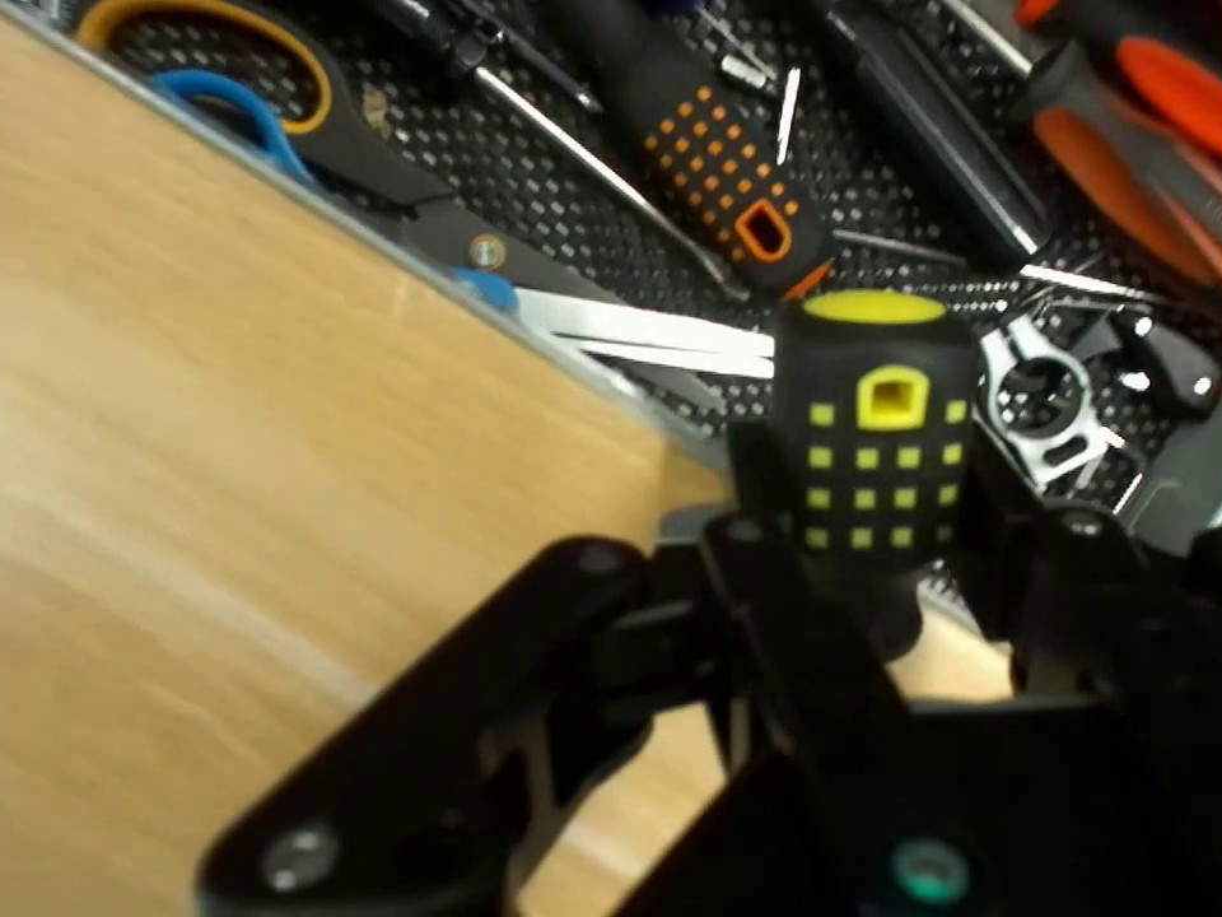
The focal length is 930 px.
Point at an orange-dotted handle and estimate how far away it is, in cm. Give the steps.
Position in the image: (704, 148)
Edges: (653, 169), (731, 107)
Size in pixels = sqrt((731 - 653)**2 + (169 - 107)**2) = 100 px
True size ~ 3.5 cm
Distance = focal length * true size / size in pixels = 930 * 3.5 / 100 = 32.5 cm
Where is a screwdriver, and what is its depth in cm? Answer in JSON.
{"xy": [878, 432], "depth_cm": 14.7}
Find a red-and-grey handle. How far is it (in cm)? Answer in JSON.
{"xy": [1180, 217], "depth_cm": 32.7}
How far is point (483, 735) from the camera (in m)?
0.09
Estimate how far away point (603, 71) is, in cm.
32.9
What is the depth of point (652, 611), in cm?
11.5
